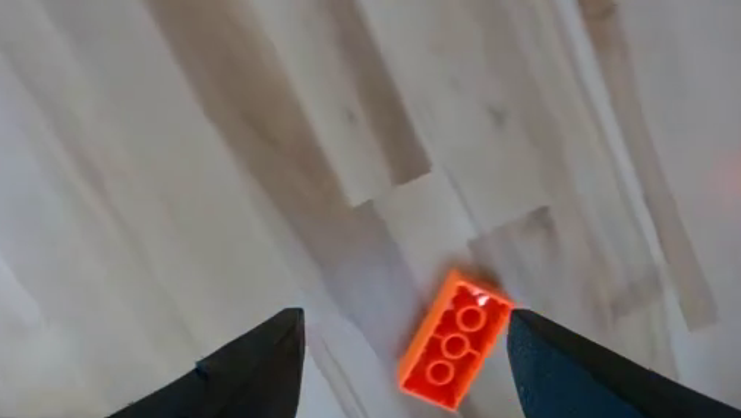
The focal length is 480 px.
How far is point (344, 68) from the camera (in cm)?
22.3
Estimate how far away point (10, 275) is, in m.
0.25
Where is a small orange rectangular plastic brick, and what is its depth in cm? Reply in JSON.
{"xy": [463, 324], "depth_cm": 23.6}
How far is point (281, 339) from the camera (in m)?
0.09
